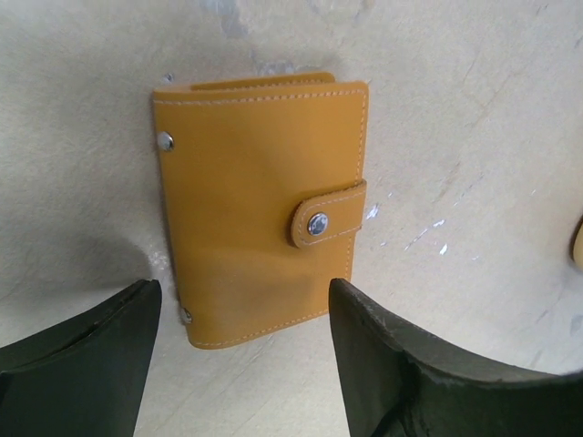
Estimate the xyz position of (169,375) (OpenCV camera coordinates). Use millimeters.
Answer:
(-56, 73, 176)

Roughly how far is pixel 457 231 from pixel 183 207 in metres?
0.178

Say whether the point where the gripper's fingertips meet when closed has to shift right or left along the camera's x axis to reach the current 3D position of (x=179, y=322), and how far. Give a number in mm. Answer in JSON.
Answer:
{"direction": "left", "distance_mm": 31}

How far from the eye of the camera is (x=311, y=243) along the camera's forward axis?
15.8cm

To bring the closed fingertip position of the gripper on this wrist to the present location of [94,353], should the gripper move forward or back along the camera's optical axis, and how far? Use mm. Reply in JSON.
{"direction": "back", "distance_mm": 62}

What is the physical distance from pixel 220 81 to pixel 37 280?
0.311ft

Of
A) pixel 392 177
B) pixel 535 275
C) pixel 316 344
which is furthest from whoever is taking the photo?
pixel 535 275

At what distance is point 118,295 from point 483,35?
19.7 cm

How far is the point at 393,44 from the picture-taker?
16.8cm

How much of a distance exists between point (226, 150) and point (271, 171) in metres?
0.019

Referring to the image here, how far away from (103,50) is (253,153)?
0.056m

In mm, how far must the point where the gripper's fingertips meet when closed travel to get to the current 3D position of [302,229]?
32

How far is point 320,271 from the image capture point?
0.563ft

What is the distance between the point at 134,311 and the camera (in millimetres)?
112

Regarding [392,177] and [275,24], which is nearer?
[275,24]

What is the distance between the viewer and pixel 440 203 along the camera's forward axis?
8.85 inches

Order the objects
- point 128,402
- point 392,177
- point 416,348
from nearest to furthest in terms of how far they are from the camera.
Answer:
point 416,348 → point 128,402 → point 392,177

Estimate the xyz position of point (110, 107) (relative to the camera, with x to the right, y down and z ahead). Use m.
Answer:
(-0.058, -0.036, 0.122)

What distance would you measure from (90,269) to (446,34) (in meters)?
0.180

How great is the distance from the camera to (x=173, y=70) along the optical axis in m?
0.127

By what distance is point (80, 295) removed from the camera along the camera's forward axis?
5.51 inches

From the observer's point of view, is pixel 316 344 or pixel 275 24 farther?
pixel 316 344

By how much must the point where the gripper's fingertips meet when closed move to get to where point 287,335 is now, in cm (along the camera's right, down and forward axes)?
(1.6, 3.5, 5.8)

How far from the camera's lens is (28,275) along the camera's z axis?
0.420ft

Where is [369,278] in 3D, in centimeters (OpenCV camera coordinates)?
(4.2, 3.3, 22.0)

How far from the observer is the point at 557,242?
318 millimetres

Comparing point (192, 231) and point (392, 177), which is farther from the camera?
point (392, 177)
